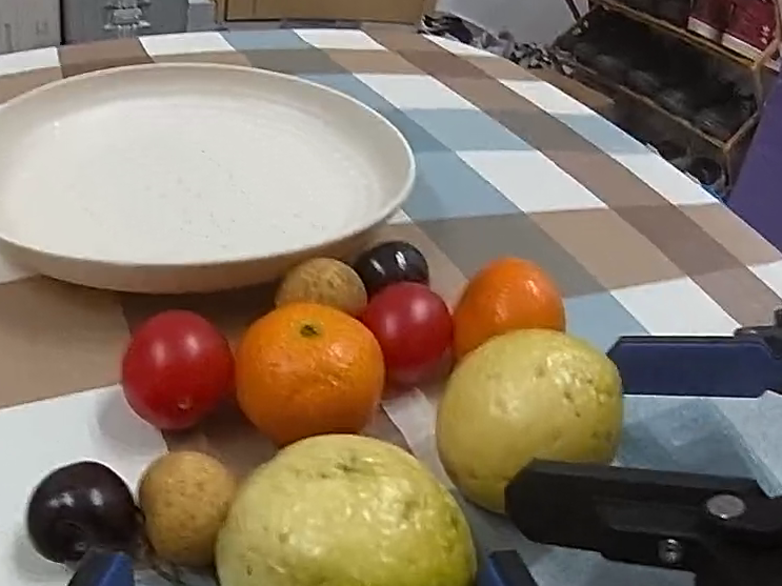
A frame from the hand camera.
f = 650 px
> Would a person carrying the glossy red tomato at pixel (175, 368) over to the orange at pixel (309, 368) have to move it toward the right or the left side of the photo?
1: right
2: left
1: right
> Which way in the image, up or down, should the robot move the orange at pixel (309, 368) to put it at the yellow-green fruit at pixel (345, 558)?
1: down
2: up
1: down
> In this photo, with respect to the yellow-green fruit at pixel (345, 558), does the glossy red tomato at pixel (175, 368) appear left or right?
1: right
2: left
2: left
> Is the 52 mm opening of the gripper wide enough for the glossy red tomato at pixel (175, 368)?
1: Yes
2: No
1: Yes
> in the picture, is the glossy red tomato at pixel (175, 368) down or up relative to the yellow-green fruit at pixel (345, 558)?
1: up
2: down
1: up
